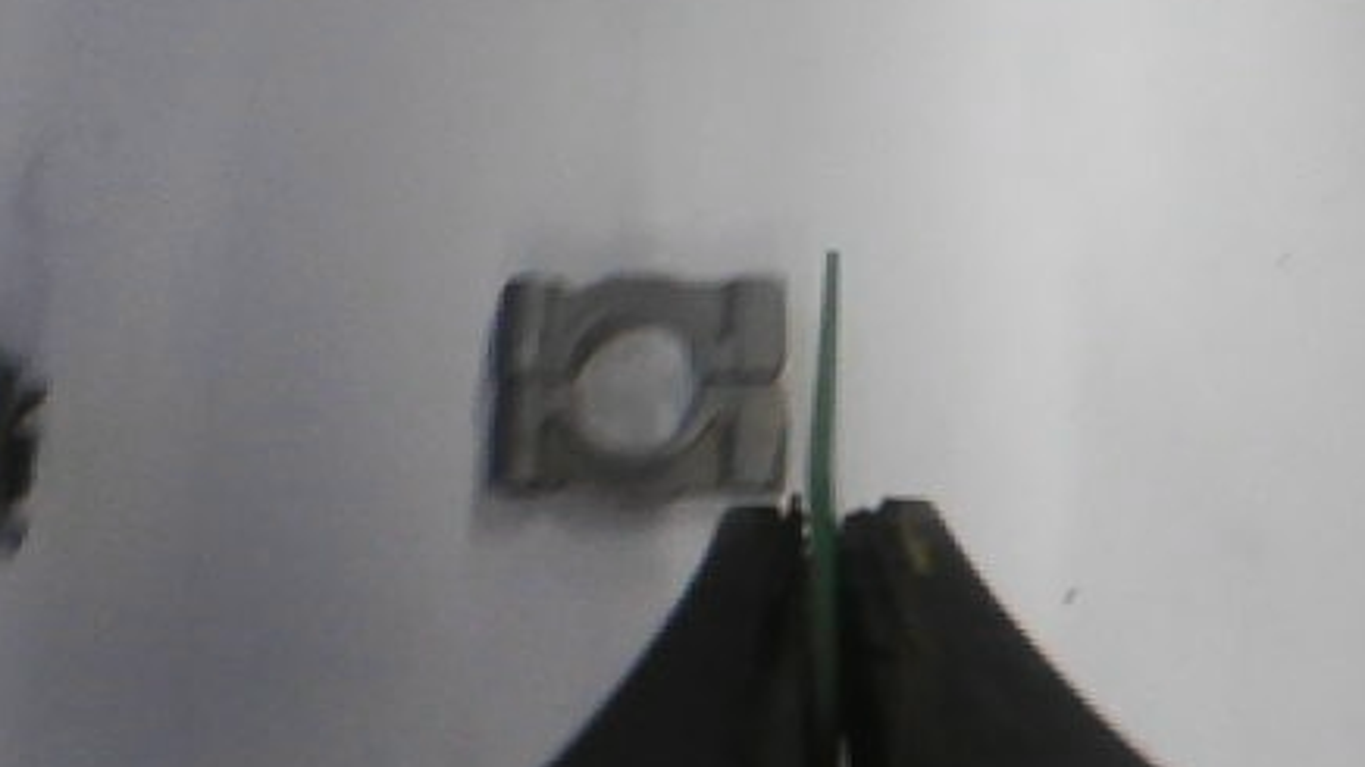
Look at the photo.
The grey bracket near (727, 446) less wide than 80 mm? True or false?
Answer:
true
